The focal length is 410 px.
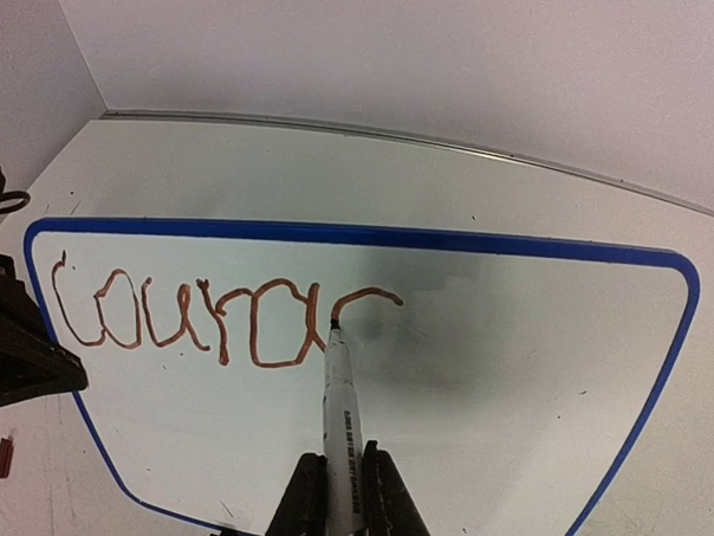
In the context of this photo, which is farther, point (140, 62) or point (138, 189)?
point (140, 62)

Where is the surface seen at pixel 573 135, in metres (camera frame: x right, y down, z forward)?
(0.261, -0.157, 0.425)

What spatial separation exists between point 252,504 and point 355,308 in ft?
0.497

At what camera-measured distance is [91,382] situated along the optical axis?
183 millimetres

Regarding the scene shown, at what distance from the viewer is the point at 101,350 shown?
17.1 cm

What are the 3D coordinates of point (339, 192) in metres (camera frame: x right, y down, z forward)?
(-0.018, -0.081, 0.429)

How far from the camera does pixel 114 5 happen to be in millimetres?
438

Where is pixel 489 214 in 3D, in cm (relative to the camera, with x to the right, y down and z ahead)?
(13.6, -5.4, 40.1)

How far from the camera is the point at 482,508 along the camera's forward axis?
0.180 m

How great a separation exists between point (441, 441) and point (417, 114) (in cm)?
41.5

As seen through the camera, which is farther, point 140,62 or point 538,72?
point 140,62

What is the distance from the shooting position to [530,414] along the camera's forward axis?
0.495 ft

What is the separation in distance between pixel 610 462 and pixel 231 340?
0.185 metres

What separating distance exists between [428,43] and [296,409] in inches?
15.66

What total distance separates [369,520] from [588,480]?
0.162m

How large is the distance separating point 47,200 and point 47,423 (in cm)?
34.5

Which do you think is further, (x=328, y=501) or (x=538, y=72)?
(x=538, y=72)

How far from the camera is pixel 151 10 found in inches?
17.25

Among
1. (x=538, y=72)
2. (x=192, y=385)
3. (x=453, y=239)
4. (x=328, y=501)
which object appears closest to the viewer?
(x=328, y=501)

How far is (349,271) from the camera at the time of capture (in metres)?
0.135

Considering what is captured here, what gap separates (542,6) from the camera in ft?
1.050

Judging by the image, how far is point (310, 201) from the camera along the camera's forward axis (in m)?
0.423

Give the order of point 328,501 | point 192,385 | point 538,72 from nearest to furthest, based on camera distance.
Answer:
point 328,501 → point 192,385 → point 538,72
